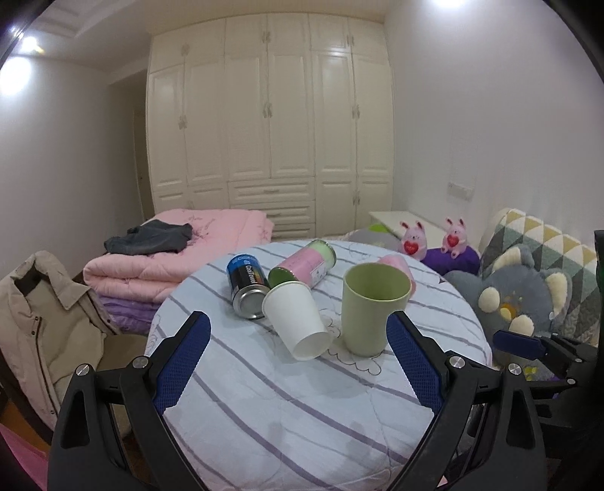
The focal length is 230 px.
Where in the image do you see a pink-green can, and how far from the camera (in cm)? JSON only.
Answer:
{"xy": [304, 266], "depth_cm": 37.5}

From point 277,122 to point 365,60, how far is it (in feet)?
3.565

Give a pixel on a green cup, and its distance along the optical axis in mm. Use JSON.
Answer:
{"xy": [372, 308], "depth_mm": 217}

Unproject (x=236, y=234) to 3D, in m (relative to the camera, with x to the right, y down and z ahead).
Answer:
(-0.321, -0.076, 1.213)

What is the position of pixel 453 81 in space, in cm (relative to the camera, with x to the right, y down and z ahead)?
(101.0, -108.1, 94.5)

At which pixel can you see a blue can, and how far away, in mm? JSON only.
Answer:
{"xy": [247, 283], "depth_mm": 324}

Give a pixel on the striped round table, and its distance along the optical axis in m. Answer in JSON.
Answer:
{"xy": [302, 396], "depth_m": 0.211}

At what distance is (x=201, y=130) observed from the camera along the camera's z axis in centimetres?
176.2

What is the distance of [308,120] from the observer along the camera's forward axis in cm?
182.2

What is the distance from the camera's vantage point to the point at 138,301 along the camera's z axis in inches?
34.38

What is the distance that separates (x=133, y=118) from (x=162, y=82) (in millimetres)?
1699

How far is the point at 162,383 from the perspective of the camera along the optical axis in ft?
0.199

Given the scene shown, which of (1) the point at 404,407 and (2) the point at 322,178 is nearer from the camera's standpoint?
(1) the point at 404,407

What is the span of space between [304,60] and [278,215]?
58.85 inches

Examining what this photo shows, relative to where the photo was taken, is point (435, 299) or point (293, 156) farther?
point (293, 156)

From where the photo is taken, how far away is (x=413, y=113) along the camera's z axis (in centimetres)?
150.3

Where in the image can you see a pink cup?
[398, 266]

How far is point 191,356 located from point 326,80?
7.344 ft

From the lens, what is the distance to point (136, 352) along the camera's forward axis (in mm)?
557

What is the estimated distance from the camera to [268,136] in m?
1.852

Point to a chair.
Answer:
[49, 324]

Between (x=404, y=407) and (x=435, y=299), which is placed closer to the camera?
(x=404, y=407)

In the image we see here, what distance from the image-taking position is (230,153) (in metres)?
1.878
